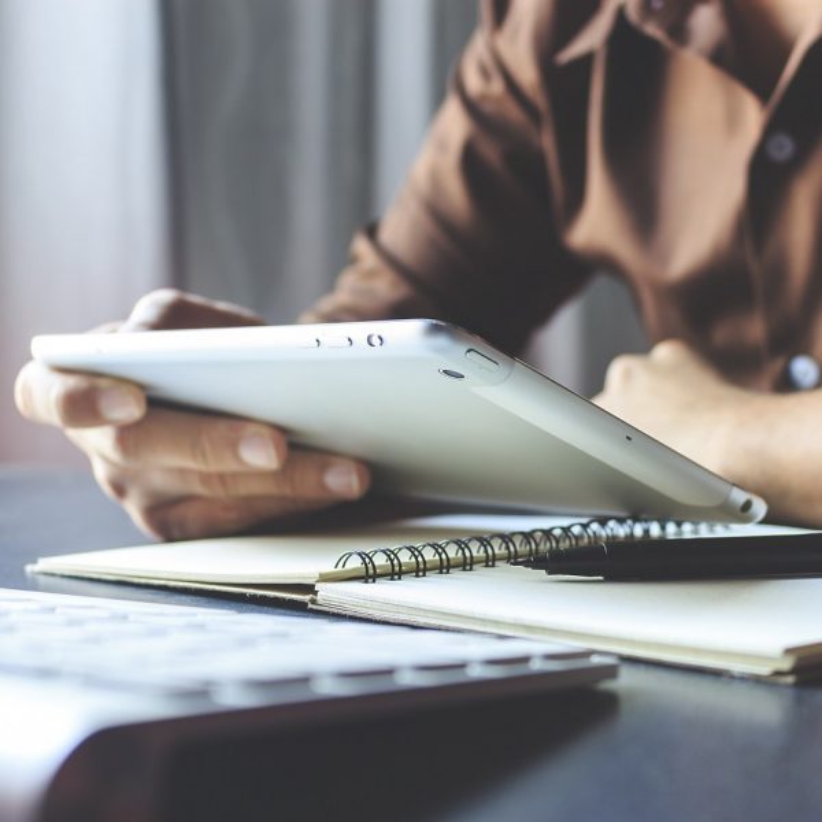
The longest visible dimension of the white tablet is 267 millimeters.
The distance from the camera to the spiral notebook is 568 millimeters.
